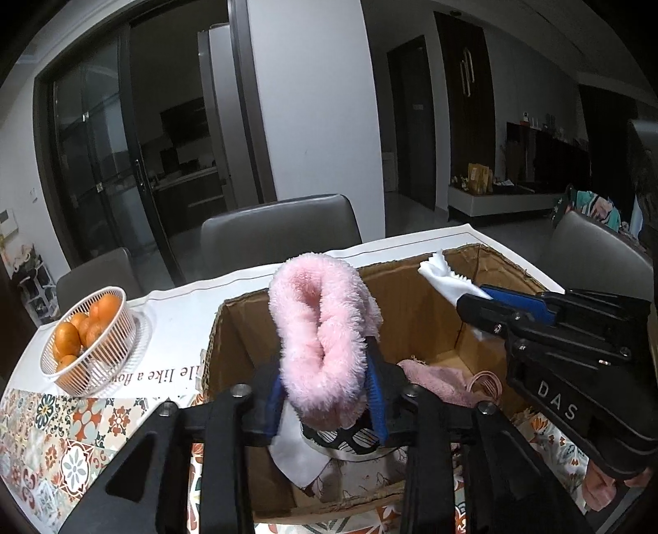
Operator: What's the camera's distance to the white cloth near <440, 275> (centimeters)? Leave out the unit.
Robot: 15.2
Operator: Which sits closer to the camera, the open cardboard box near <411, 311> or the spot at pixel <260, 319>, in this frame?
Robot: spot at pixel <260, 319>
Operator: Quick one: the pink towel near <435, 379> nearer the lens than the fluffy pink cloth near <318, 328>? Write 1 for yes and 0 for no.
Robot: 0
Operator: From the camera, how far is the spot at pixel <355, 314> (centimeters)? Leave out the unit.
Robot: 10.6
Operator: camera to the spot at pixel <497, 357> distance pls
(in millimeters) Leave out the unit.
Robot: 198
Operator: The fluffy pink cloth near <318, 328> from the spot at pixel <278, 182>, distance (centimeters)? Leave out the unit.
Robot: 122.1
